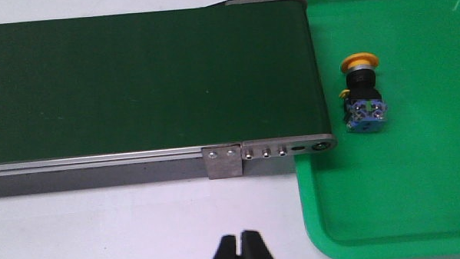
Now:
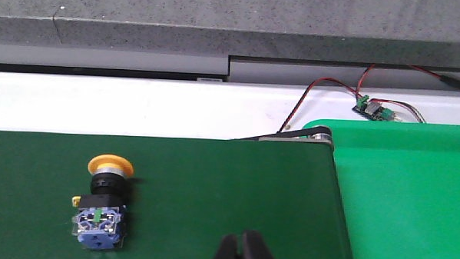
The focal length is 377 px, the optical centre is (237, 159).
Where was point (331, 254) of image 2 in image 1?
[307, 113]
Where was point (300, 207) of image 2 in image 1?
[274, 71]
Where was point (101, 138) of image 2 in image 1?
[56, 23]
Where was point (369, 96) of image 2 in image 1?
out of view
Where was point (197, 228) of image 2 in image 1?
[173, 105]
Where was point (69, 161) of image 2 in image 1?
[28, 53]
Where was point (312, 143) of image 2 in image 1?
[284, 1]
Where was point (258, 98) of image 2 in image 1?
out of view
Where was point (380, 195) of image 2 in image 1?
[359, 51]
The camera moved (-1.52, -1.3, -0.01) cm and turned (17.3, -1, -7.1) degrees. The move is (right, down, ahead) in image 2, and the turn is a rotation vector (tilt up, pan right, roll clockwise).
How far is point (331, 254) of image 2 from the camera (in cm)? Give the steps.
In image 1: (307, 113)
Lens distortion: small
With the camera's turn undone = (307, 113) rotated by (-17.3, 1, 7.1) degrees = (313, 237)
Parallax in x = 313 - 331 = -18 px
Pixels from centre = 313 - 237 = 76 px
Depth = (focal length × move right - pixels from centre × move ahead) / parallax = (377 × (-1.52) - 76 × (-0.01)) / (-18) = (-573.04 - (-0.76)) / (-18) = -572.28 / (-18) = 31.8 cm
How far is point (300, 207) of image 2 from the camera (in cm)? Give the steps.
In image 1: (274, 71)
Lens distortion: small
With the camera's turn undone = (274, 71) rotated by (-17.3, 1, 7.1) degrees = (283, 192)
Parallax in x = 283 - 300 = -17 px
Pixels from centre = 283 - 237 = 46 px
Depth = (focal length × move right - pixels from centre × move ahead) / parallax = (377 × (-1.52) - 46 × (-0.01)) / (-17) = (-573.04 - (-0.46)) / (-17) = -572.58 / (-17) = 33.7 cm
